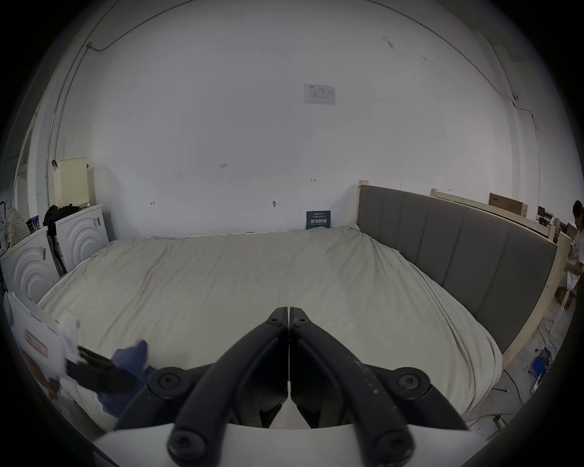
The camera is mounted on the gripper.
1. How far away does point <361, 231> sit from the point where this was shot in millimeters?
1056
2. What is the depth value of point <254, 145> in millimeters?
1029
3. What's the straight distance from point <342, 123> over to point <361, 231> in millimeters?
767
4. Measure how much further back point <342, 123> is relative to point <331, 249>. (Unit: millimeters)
214
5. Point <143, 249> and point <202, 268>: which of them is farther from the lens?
point <143, 249>
